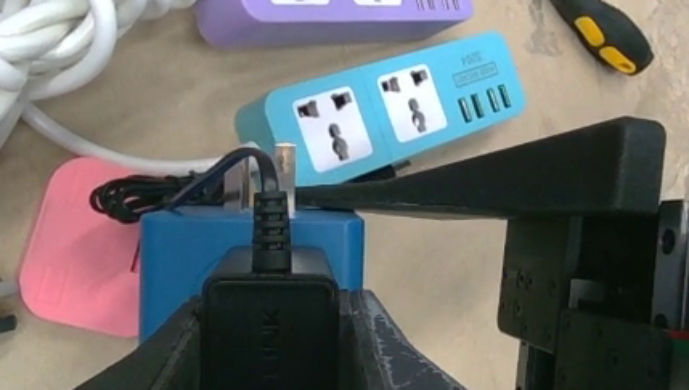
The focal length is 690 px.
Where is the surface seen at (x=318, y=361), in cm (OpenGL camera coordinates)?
(-0.5, -3.2, -13.2)

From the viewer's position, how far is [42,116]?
10.61 inches

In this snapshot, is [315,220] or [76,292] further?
[76,292]

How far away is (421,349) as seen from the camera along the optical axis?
1.189 feet

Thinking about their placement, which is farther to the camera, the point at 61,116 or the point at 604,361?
the point at 61,116

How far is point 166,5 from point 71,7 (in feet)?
0.117

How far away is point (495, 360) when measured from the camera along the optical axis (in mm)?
388

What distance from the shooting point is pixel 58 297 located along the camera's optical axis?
0.837 feet

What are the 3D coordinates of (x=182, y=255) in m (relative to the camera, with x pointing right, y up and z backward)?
(-0.042, -0.016, -0.175)

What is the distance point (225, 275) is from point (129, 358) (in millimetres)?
30

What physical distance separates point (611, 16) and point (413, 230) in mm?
203

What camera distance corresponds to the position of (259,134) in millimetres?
305

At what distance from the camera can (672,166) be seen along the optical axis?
50.2 cm

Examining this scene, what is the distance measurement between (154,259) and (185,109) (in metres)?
0.145

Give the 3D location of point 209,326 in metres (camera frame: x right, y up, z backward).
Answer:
(-0.026, -0.025, -0.130)

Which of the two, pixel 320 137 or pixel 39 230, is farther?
pixel 320 137

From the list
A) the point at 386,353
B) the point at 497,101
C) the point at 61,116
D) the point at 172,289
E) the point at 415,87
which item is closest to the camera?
the point at 386,353

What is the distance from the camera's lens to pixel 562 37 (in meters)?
0.457

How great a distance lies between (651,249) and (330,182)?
161 mm

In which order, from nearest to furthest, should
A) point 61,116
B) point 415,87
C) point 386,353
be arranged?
point 386,353
point 61,116
point 415,87

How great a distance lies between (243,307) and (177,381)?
3.1 centimetres

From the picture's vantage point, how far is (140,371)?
9.9cm

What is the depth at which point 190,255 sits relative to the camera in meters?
0.174
